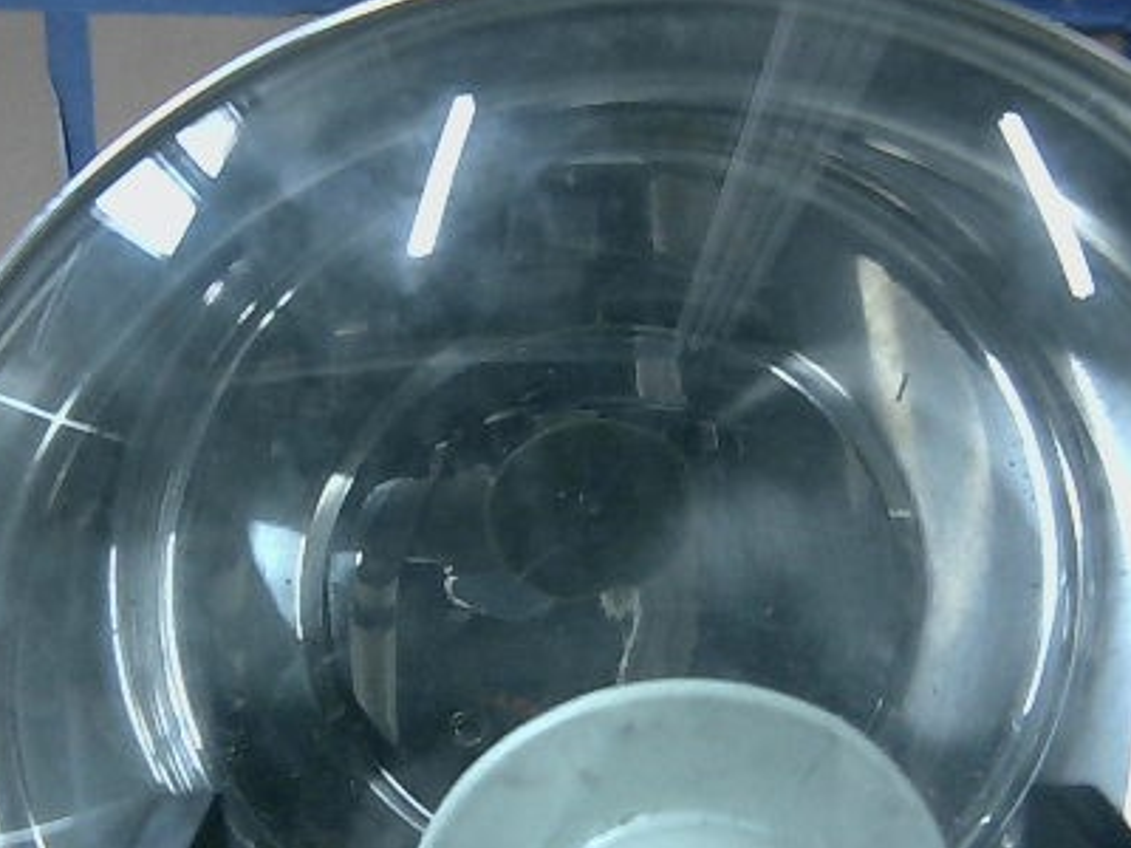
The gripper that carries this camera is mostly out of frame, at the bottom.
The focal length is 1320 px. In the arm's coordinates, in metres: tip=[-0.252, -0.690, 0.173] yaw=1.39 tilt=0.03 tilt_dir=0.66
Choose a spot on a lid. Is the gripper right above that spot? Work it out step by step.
Lid: pixel (1027, 439)
Spot straight below the gripper: (621, 825)
Error right in the picture: about 0.083 m
Error up in the picture: about 0.027 m
Picture right, in the arm's axes = (cos(yaw), sin(yaw)) = (cos(1.39), sin(1.39)) = (0.180, 0.984)
Picture up, in the arm's axes = (-sin(yaw), cos(yaw)) = (-0.984, 0.180)
Move = error right * picture right + error up * picture up = 0.083 * (0.180, 0.984) + 0.027 * (-0.984, 0.180) = (-0.012, 0.087) m
New position = tip + move = (-0.252, -0.690) + (-0.012, 0.087) = (-0.264, -0.603) m
Distance to move = sqrt((-0.012)^2 + 0.087^2) = 0.088 m
Lined up (within 0.02 m)? 0.088 >= 0.02, so no
